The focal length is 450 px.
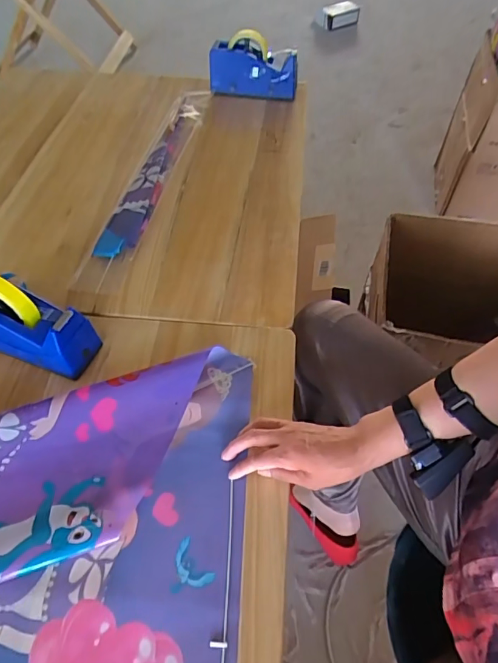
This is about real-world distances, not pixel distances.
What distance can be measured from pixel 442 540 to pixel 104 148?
1024 millimetres

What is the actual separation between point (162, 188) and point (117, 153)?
22.6 cm

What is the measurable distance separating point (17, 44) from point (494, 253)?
7.417 feet

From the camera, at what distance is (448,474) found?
1.529ft

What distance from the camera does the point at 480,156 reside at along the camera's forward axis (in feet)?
4.886

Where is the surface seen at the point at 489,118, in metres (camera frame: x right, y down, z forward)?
(0.753, -0.667, 1.417)

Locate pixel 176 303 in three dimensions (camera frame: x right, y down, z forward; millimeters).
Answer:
(-120, -46, 741)

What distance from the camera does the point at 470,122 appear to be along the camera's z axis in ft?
4.945

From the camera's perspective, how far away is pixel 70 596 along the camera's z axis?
47.4cm

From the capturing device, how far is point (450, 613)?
0.436m

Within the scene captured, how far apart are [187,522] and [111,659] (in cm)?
14.5

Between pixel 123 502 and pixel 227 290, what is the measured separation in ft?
1.216

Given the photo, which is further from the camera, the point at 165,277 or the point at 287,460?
the point at 165,277

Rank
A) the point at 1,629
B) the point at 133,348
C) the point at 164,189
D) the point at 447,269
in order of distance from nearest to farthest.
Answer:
the point at 1,629, the point at 133,348, the point at 164,189, the point at 447,269

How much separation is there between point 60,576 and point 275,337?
1.339 feet

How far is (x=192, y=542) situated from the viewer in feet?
1.671

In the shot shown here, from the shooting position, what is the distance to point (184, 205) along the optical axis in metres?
0.878

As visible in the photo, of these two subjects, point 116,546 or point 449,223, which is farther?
point 449,223

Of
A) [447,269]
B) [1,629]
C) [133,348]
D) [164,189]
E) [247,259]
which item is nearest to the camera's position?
[1,629]

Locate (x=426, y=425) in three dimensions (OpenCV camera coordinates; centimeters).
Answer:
(18.7, 10.0, 47.4)

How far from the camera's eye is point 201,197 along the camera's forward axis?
871 mm

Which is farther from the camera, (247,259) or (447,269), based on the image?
(447,269)

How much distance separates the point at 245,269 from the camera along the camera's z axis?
0.763 meters
